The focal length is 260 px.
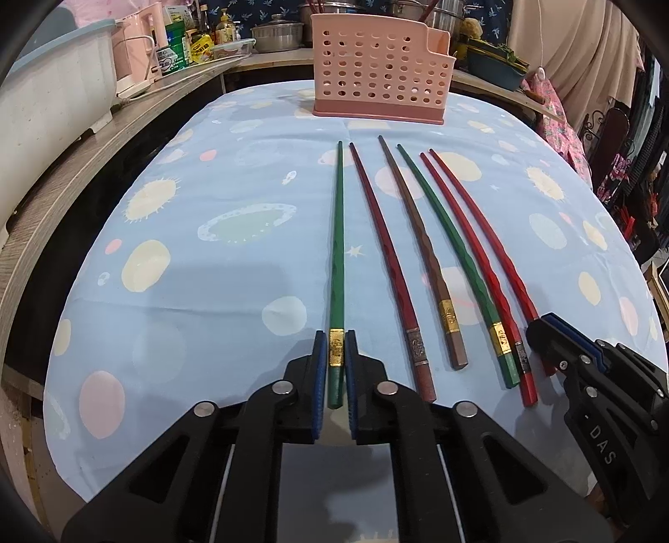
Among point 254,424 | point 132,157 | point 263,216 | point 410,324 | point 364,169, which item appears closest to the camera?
point 254,424

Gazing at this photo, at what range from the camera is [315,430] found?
0.07 metres

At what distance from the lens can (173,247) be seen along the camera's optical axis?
0.17m

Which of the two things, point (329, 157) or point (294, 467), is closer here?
point (294, 467)

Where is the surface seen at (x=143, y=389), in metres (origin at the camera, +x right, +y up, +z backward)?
(-0.110, -0.068, -0.106)

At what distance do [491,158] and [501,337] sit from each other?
0.778 ft

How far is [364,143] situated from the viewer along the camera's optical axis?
0.24 m

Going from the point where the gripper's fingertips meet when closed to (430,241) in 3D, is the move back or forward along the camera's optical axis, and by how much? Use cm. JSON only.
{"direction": "forward", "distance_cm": 3.6}

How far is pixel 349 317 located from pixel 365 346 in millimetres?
18

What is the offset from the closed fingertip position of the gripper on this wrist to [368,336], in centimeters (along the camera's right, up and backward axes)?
(1.7, 0.1, -0.1)

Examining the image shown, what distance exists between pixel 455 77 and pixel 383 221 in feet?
2.15

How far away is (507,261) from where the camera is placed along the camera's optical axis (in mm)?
157

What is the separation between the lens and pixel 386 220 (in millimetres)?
180

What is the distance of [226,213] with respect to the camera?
18.4 centimetres

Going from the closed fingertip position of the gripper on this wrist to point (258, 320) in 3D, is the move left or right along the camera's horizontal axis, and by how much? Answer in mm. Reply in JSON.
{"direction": "left", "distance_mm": 42}

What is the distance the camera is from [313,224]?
0.18 meters

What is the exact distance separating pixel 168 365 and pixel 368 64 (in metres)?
0.35

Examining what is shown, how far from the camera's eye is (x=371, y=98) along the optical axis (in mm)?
275

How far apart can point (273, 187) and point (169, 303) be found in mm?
122

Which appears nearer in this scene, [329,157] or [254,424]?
[254,424]

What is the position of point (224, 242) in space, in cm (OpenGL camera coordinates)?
(-7.7, 1.9, -16.7)

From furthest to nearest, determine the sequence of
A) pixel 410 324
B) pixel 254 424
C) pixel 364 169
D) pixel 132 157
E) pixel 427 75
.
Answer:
pixel 132 157 → pixel 427 75 → pixel 364 169 → pixel 410 324 → pixel 254 424

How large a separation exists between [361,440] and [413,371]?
0.06m

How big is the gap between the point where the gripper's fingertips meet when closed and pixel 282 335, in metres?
0.03

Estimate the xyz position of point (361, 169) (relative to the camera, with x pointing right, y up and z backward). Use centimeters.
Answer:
(2.3, 9.0, -21.5)

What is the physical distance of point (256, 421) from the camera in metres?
0.06

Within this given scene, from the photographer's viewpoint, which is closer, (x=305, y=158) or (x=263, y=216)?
(x=263, y=216)
